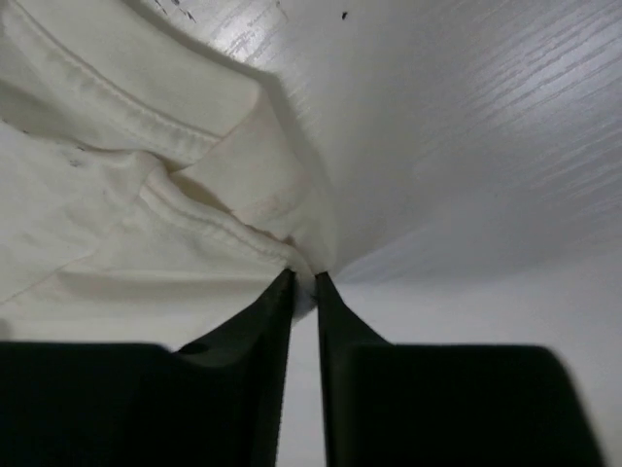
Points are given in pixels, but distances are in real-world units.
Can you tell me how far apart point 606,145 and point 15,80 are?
16.7 centimetres

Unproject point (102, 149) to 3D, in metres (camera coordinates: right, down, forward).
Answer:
(-0.066, -0.025, 0.115)

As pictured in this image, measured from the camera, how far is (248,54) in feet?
0.331

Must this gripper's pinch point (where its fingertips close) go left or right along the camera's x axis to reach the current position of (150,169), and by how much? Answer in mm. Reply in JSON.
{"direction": "left", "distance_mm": 46}

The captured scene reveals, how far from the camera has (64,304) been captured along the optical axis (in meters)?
0.156

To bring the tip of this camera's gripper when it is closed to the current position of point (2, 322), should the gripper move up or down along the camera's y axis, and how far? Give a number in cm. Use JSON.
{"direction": "down", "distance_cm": 2.3}

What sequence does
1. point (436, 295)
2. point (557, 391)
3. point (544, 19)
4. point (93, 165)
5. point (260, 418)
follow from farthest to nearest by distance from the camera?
point (436, 295) > point (93, 165) > point (544, 19) > point (260, 418) > point (557, 391)

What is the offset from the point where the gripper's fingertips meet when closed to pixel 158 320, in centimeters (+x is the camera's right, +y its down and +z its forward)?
(-6.4, 2.0, 1.7)

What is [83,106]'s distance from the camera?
0.348 feet

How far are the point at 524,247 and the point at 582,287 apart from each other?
1.26 inches

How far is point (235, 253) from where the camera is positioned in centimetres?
13.4

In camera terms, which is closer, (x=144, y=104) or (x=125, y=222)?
(x=144, y=104)

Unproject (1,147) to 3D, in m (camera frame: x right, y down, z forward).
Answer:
(-0.098, -0.026, 0.116)

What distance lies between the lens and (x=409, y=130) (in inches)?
4.32

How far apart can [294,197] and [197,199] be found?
0.104 ft

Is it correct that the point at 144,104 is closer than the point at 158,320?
Yes

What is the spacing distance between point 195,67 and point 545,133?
0.323ft

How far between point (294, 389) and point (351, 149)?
13.9cm

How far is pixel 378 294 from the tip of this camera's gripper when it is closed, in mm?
30

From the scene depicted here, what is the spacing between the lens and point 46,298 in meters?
0.154

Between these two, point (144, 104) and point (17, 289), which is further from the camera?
point (17, 289)

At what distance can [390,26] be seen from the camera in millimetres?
94

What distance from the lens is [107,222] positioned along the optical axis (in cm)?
12.9

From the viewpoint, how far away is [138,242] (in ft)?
0.431

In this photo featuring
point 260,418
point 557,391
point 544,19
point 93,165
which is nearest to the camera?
point 557,391

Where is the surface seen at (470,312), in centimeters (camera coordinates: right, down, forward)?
(6.1, 3.3, 15.3)

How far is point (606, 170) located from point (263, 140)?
0.102 m
